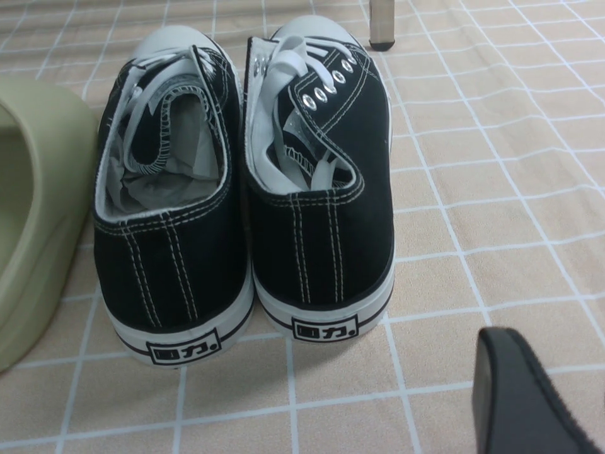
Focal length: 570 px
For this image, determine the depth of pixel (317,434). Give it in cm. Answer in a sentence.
Pixel (317,434) has a depth from the camera of 23.7 cm.
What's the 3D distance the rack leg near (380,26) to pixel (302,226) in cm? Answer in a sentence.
The 3D distance between the rack leg near (380,26) and pixel (302,226) comes to 30.8 cm.
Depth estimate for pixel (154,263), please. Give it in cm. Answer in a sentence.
The camera depth at pixel (154,263) is 22.8 cm.
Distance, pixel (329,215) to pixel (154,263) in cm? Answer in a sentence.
Taking depth into account, pixel (329,215) and pixel (154,263) are 7.2 cm apart.
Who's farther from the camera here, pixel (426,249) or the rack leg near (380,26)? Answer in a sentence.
Looking at pixel (426,249) and the rack leg near (380,26), the one further back is the rack leg near (380,26).
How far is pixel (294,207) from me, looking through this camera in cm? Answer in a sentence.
In this image, the depth of pixel (294,207) is roughly 22.3 cm.
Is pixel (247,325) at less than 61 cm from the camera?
Yes
